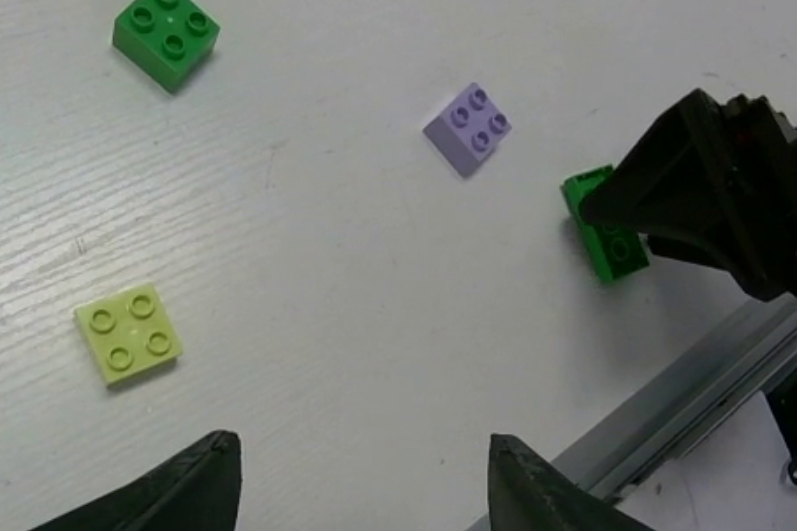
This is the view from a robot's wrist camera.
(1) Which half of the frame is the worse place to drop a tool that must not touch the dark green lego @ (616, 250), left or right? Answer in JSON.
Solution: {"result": "right"}
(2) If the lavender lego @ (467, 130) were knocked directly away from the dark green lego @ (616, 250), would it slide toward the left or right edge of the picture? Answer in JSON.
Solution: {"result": "left"}
